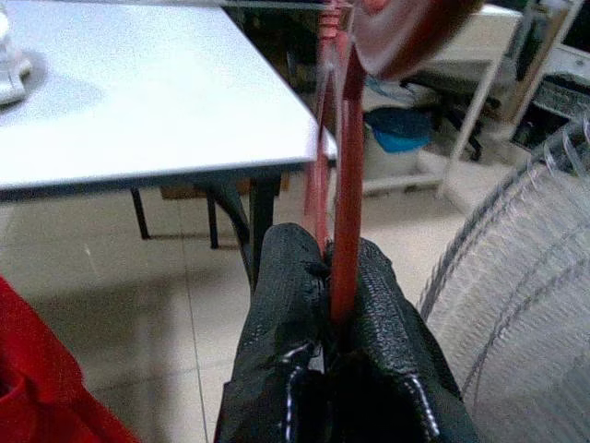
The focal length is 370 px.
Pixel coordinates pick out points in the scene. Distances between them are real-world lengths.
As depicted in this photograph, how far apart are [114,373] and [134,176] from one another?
76.7 centimetres

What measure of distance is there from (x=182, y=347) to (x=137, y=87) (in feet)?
2.32

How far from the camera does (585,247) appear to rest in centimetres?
19.2

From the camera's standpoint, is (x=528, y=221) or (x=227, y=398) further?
(x=528, y=221)

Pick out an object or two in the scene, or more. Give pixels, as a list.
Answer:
- thin red wire hanger [343, 165]

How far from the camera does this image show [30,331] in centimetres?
30.0

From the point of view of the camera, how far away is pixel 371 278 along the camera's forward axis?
6.8 cm

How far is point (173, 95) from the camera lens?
1.417ft

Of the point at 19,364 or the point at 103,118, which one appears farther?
the point at 103,118

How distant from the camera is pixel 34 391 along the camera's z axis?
30.4 cm

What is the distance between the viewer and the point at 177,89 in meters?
0.45

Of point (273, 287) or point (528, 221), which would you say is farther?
point (528, 221)

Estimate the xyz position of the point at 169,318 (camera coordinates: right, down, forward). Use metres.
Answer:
(-0.330, 0.267, 1.012)

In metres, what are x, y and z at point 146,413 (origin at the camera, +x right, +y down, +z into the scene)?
(-0.324, 0.432, 0.836)

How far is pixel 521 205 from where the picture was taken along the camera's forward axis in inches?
9.06

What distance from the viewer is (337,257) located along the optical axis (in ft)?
0.21
